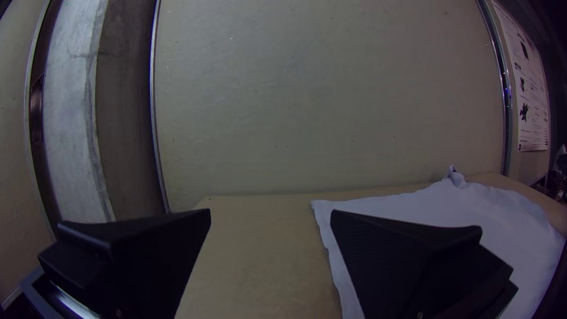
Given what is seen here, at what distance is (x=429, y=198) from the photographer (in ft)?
1.323

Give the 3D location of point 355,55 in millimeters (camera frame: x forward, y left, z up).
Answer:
(498, -247, 309)

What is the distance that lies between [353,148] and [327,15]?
0.415 m

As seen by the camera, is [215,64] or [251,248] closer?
[251,248]

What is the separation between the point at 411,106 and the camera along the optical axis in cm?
50.8

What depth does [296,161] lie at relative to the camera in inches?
22.71

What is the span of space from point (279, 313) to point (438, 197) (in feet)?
1.619

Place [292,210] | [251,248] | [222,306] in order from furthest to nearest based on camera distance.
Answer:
[292,210] > [251,248] > [222,306]

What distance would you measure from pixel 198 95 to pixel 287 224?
43.3 cm

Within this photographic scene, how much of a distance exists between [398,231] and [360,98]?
554 mm

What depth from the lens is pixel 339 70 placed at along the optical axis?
513 mm

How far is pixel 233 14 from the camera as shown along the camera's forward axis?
0.492 metres

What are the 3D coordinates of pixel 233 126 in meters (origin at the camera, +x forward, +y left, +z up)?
(0.567, 0.105, 0.100)

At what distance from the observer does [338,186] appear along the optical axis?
0.581m

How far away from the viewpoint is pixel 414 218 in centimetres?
33.1

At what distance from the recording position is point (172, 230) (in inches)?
2.64

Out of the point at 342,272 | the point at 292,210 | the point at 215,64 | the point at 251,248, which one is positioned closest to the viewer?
the point at 342,272

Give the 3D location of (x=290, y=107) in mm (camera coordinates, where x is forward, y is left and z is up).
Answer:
(546, -54, 149)

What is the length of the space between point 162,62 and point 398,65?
2.449ft

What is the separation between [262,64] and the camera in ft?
1.723

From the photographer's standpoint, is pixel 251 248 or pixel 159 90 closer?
pixel 251 248

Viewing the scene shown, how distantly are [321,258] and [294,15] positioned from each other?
2.024 feet
